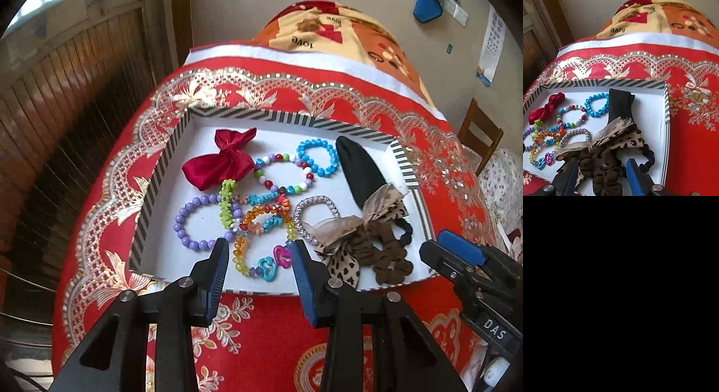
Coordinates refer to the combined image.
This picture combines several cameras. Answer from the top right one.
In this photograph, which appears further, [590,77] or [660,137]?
[590,77]

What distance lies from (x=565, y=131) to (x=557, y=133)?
17mm

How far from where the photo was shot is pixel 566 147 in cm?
18.4

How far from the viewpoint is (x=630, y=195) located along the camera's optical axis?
0.471 feet

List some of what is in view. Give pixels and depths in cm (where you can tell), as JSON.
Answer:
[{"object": "brown ruffled scrunchie", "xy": [605, 178], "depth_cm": 14.2}, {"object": "black elastic hair tie", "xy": [648, 157]}]

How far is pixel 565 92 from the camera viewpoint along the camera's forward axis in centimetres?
33.5

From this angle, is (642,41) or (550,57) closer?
(642,41)

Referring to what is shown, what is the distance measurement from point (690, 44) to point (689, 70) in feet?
0.321

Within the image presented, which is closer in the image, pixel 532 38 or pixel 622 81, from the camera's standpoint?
pixel 622 81

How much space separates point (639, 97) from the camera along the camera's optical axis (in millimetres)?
283

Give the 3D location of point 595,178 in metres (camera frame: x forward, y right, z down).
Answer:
(0.150, -0.032, 0.104)

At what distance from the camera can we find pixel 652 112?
0.818ft

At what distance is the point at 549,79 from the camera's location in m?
0.422

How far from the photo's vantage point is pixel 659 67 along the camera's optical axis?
0.338 m

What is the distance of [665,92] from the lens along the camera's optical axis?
25.1 centimetres

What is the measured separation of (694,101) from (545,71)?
0.492 metres

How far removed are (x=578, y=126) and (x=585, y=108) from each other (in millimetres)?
48

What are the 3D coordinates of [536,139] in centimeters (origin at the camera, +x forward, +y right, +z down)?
(21.5, -16.3, 7.4)
